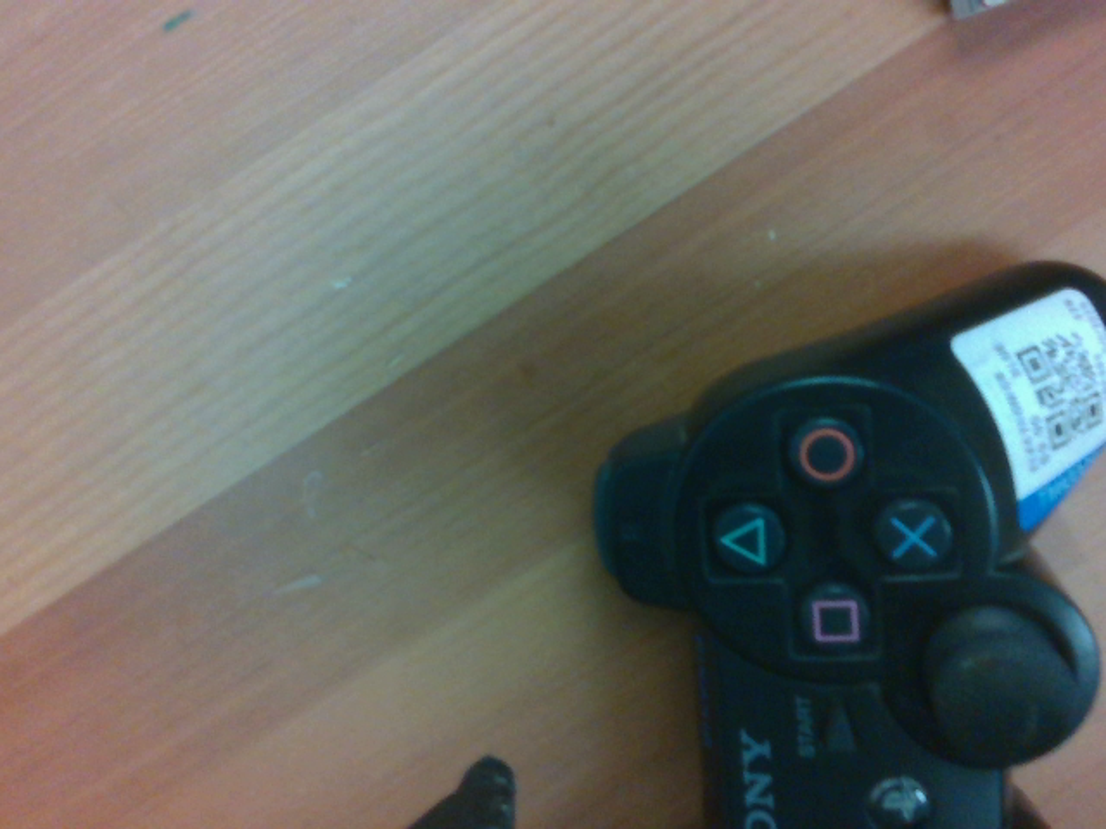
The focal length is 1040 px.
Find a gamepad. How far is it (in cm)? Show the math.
Pixel: (866, 589)
Edges: (598, 545), (1023, 545)
Size in pixels = 1023 − 598 = 425 px
True size ≈ 5.7 cm
Distance from the camera = focal length × true size / size in pixels = 1040 × 5.7 / 425 = 13.9 cm
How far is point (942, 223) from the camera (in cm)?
16.9
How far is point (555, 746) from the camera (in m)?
0.181
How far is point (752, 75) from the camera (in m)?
0.164
